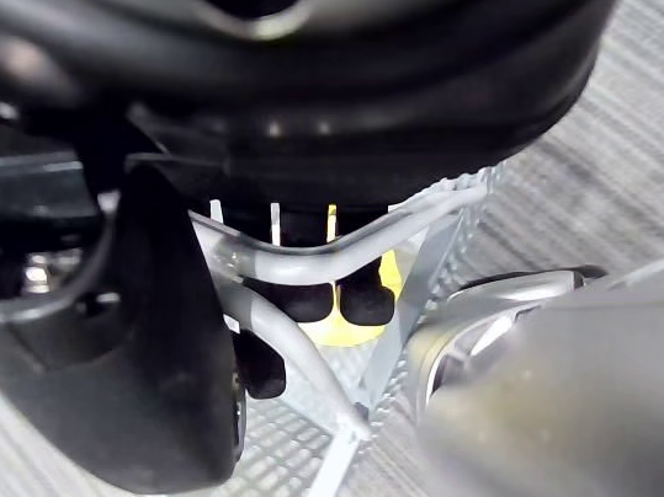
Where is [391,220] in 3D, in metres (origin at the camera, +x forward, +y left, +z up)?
(0.097, -0.015, 0.007)

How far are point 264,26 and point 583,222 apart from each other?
52.7cm

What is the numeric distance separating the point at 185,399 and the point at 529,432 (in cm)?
9.8

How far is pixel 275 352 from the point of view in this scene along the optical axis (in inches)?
4.01

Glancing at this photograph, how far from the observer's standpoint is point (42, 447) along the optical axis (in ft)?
2.183

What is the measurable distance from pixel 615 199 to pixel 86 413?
56.2 cm

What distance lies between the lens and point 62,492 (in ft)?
2.128

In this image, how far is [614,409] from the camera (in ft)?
0.315

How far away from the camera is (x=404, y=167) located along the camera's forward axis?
6.2cm

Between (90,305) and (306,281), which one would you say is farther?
(306,281)

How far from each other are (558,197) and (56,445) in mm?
534

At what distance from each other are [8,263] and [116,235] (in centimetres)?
1.5

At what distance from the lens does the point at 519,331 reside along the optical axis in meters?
0.142

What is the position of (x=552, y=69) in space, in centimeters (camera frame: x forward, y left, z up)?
(5.2, -3.0, 2.4)

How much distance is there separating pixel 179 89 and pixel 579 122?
0.549 metres

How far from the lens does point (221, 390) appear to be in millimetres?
67

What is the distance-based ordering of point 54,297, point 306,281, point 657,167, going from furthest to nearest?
point 657,167 → point 306,281 → point 54,297

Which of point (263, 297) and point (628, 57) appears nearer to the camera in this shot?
point (263, 297)

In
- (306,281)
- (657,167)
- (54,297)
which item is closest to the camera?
(54,297)

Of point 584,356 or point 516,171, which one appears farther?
point 516,171

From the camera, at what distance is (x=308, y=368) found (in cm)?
9.9

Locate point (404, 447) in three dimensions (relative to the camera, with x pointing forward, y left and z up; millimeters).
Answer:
(495, -96, -265)

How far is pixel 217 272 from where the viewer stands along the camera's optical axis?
0.085 meters
